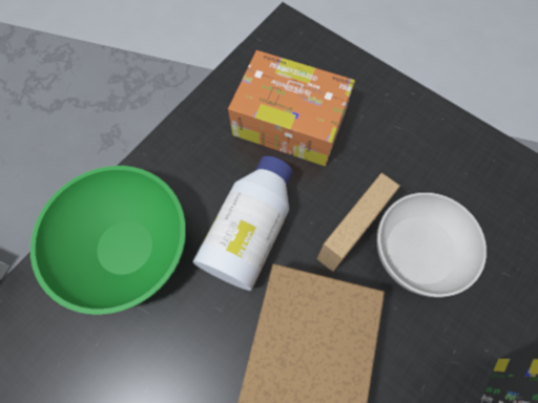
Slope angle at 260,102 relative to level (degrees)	0°
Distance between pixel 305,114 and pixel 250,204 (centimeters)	9.5 cm
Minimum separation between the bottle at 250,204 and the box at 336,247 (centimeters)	3.8 cm
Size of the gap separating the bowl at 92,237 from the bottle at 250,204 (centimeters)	1.1 cm
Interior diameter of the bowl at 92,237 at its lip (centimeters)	11.2 cm
